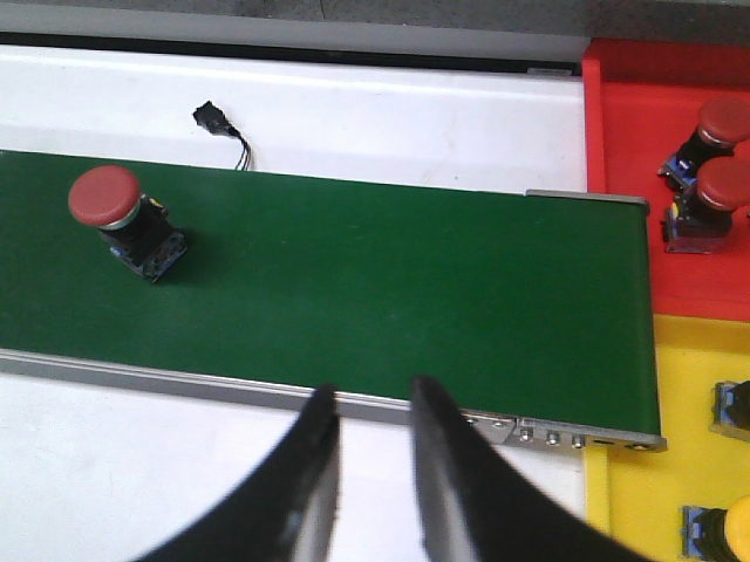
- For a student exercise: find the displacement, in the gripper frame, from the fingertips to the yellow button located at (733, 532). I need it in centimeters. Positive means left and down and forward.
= [-17.6, 15.1, 12.0]
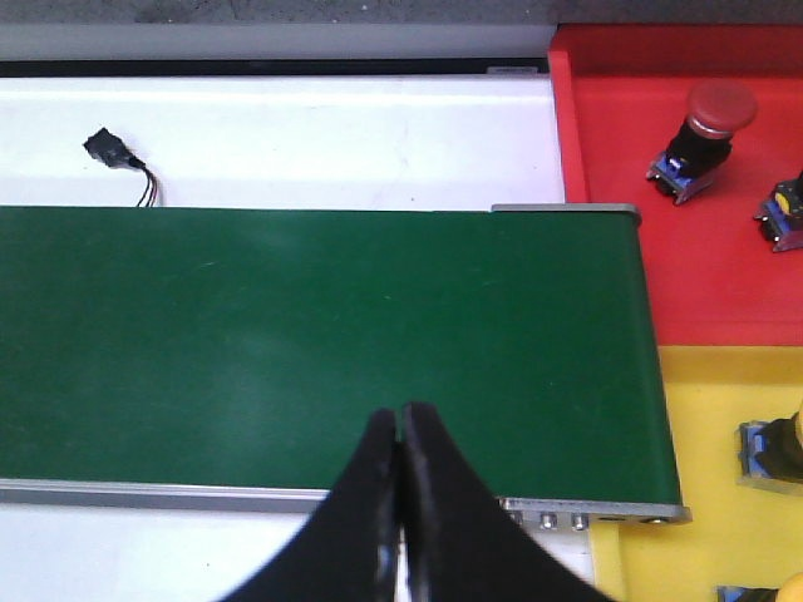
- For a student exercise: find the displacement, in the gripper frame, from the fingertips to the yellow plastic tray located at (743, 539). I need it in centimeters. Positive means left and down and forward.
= [-16.7, 15.2, 14.0]
